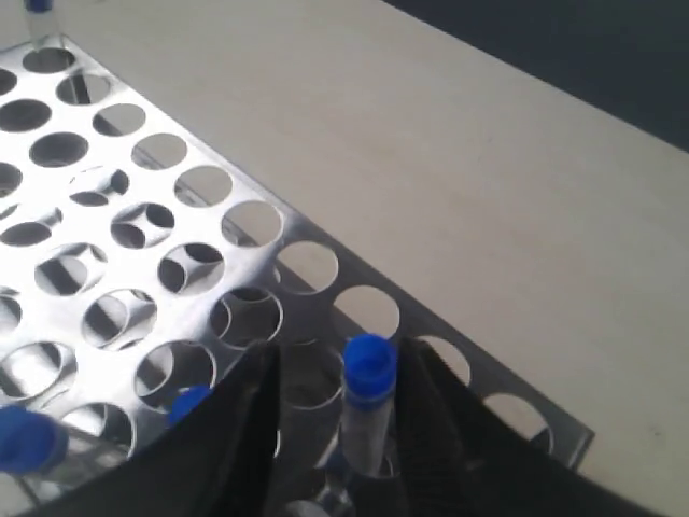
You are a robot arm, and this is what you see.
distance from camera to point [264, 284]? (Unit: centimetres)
16.9 centimetres
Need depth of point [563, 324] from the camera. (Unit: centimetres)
27.4 centimetres
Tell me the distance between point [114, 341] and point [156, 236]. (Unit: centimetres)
4.4 centimetres
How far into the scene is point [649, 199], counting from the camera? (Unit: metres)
0.343 metres
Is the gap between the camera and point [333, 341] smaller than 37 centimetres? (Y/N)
Y
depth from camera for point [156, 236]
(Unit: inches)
7.5 inches
